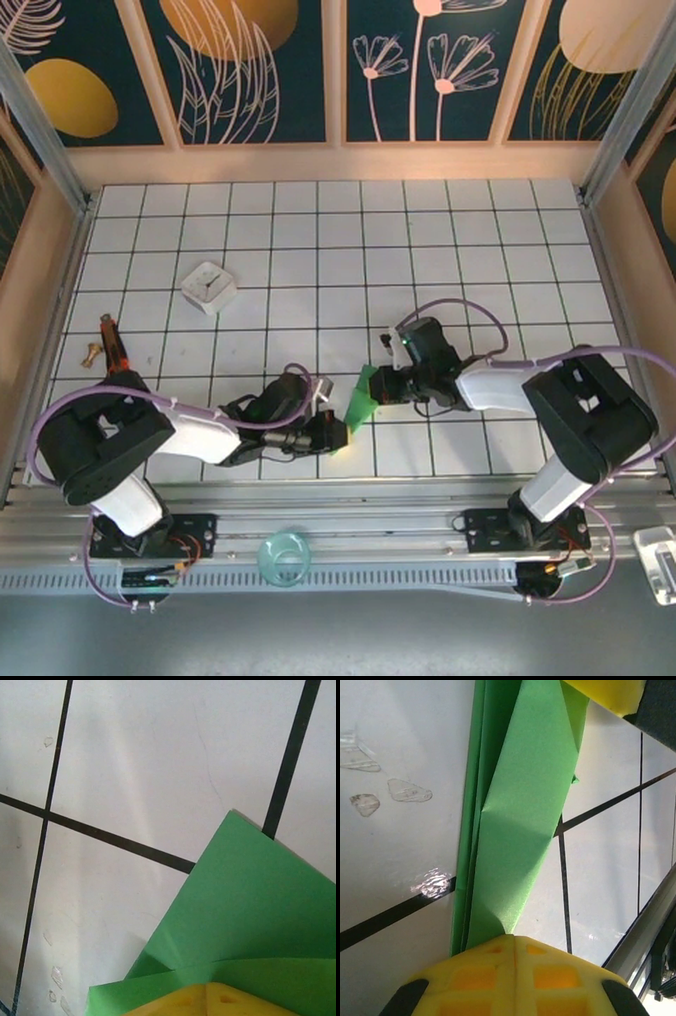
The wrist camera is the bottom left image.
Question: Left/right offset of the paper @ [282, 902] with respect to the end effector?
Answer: Right 0.019 metres.

